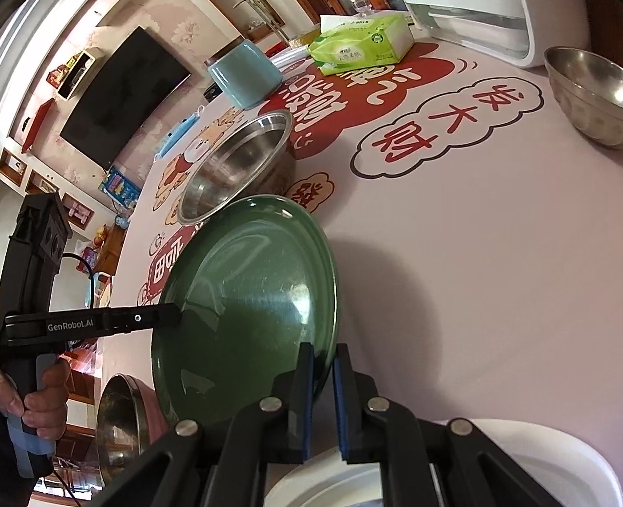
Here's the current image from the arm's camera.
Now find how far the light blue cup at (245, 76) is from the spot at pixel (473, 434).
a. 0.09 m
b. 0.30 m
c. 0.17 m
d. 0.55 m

d

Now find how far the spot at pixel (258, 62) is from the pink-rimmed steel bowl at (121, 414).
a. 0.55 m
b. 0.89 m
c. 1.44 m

a

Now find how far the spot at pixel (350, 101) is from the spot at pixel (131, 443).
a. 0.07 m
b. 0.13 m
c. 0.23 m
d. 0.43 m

d

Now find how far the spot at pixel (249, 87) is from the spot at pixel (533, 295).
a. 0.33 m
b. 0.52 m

b

